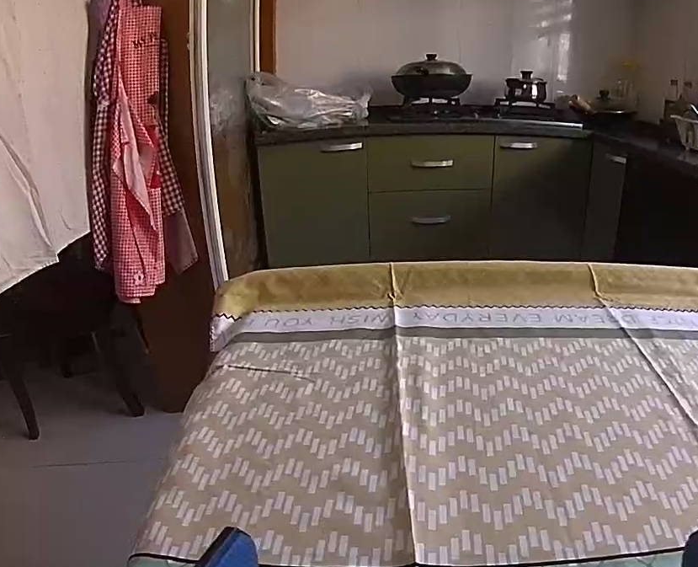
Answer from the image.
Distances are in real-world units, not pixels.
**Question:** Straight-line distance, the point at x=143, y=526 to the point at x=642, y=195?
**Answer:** 1.63 m

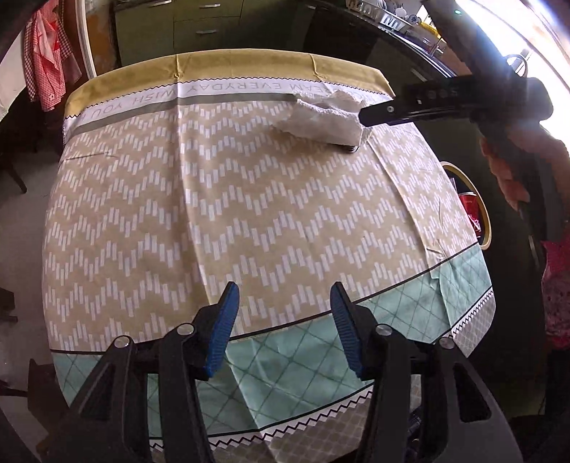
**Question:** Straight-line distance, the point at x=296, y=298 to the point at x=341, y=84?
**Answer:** 0.38 m

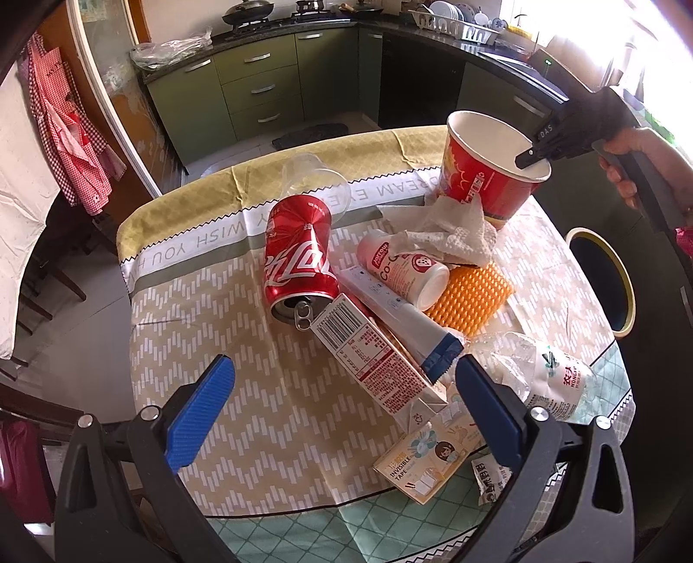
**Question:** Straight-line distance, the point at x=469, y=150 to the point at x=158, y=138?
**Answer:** 1.57 m

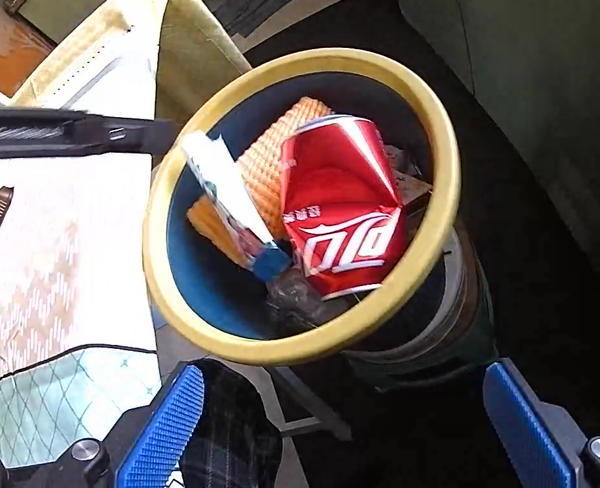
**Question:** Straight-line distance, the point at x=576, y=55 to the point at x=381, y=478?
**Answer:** 0.82 m

